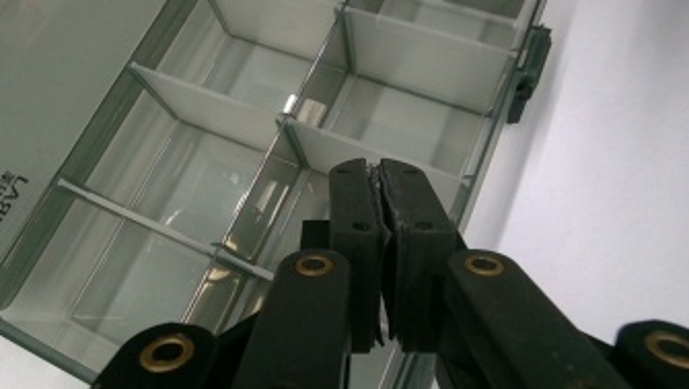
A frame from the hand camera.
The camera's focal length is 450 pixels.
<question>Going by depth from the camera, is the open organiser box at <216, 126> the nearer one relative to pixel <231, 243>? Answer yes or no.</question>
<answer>no</answer>
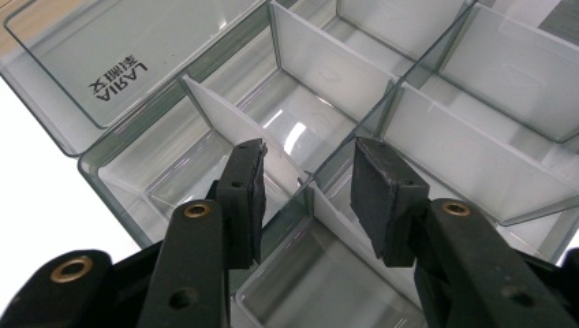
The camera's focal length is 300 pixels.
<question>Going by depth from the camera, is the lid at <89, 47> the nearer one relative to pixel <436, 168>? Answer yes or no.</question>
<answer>no</answer>
